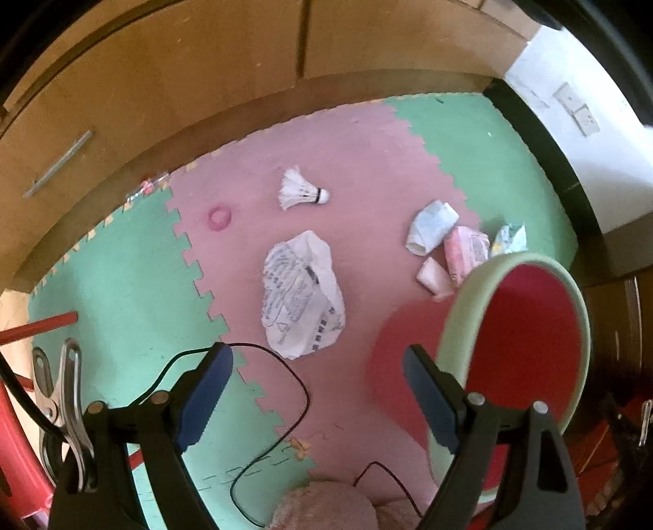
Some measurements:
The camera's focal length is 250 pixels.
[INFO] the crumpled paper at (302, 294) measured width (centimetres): 10.7
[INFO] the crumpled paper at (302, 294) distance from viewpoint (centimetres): 33.5
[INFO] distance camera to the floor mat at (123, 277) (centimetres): 35.8
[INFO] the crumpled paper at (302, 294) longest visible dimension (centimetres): 16.1
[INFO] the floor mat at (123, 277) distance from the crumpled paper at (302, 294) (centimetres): 33.7
